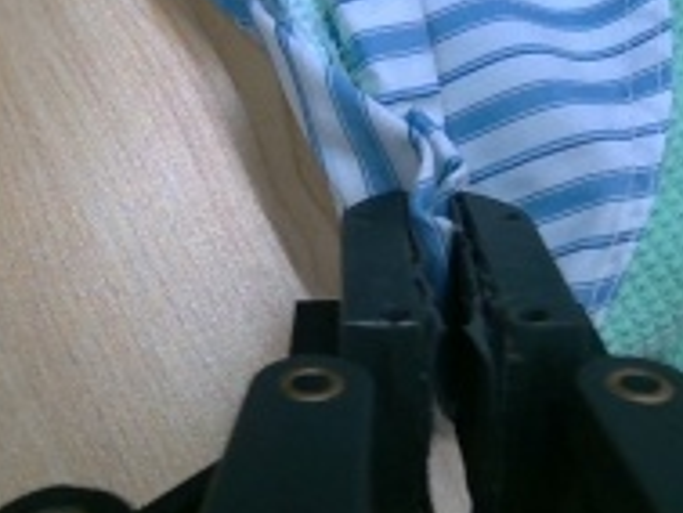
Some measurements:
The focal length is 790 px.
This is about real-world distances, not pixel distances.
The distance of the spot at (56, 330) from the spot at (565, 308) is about 7.3 centimetres.
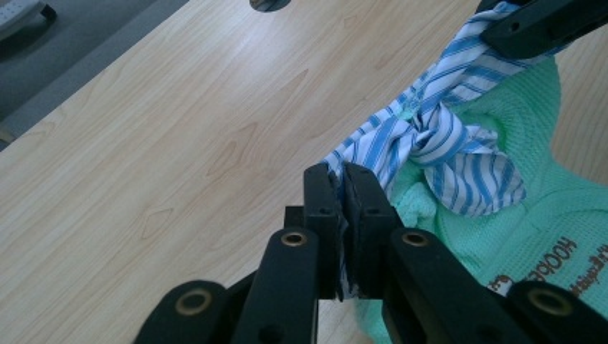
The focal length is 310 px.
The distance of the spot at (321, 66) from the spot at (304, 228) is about 24.4 centimetres.
